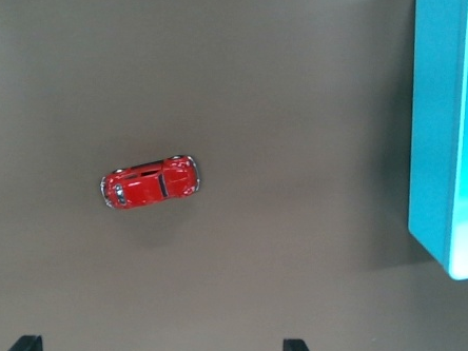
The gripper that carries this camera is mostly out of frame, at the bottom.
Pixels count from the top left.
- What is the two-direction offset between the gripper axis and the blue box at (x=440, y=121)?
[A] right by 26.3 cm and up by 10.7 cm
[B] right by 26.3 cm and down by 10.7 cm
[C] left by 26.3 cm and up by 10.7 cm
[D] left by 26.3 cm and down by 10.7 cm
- [A]
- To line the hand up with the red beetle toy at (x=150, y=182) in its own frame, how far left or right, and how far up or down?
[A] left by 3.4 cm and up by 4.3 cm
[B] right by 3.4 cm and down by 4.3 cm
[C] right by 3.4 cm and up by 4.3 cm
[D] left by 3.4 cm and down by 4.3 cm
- [A]
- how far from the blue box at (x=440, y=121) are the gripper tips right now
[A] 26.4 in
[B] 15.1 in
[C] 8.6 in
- [B]
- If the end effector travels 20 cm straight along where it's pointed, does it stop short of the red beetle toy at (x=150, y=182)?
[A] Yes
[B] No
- [A]
